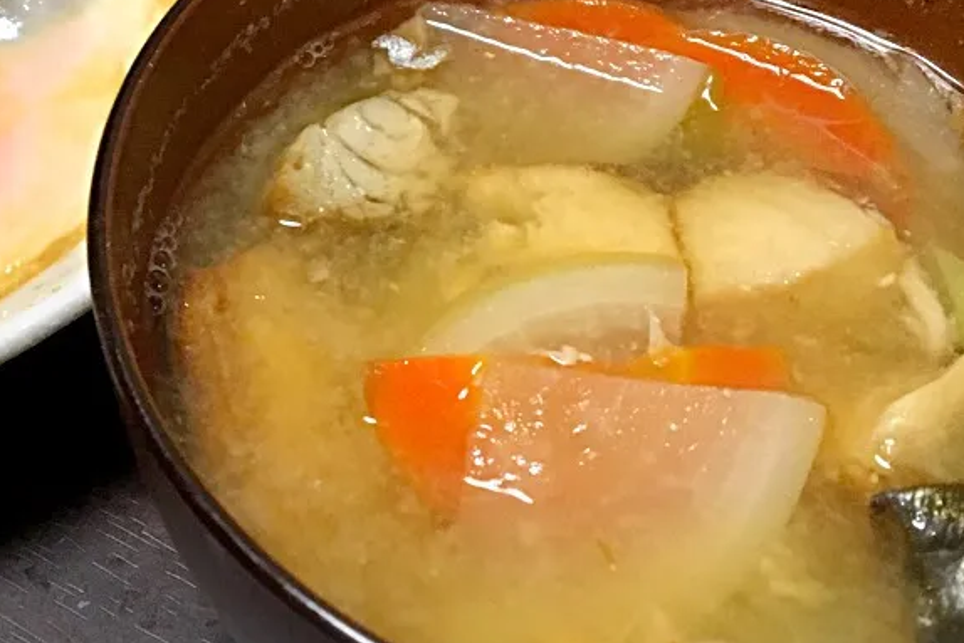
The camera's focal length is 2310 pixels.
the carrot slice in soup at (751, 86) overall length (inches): 2.3
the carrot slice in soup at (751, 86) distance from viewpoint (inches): 12.8
